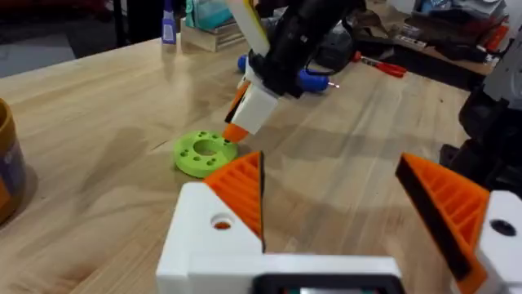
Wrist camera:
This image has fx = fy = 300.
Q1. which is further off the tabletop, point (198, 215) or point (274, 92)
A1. point (198, 215)

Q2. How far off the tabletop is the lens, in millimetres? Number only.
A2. 280

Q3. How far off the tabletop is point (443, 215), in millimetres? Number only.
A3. 200

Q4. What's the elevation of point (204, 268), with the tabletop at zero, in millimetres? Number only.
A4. 200

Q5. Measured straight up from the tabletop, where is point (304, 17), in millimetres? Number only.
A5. 210

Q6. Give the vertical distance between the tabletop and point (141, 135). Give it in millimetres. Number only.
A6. 0

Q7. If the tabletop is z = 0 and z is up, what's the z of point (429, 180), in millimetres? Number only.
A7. 203

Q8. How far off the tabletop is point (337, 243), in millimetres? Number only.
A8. 0

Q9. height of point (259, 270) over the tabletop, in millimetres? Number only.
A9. 207

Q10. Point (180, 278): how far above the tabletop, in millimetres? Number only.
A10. 193

